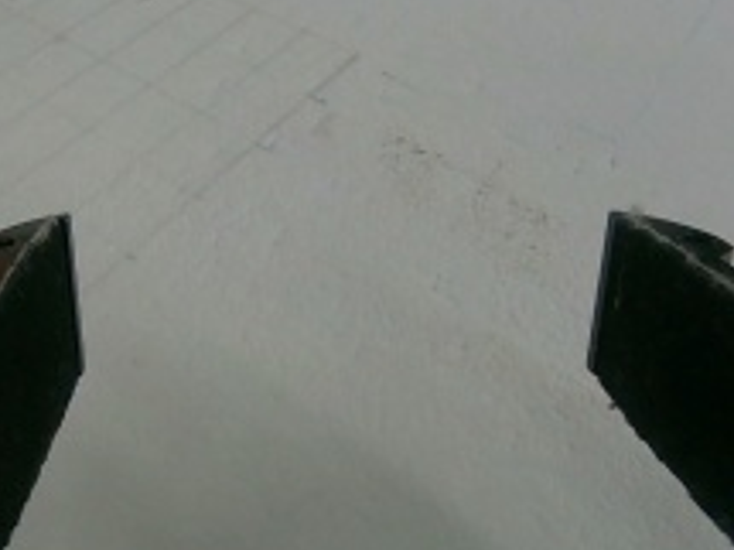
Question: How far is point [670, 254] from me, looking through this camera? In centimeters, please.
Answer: 9.0

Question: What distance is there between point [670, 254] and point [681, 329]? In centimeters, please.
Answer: 0.8

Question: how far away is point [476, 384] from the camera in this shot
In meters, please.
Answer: 0.155

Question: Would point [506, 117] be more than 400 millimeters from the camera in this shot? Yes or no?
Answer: no

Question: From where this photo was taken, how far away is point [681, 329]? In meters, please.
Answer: 0.089

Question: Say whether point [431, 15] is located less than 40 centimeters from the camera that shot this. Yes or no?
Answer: yes

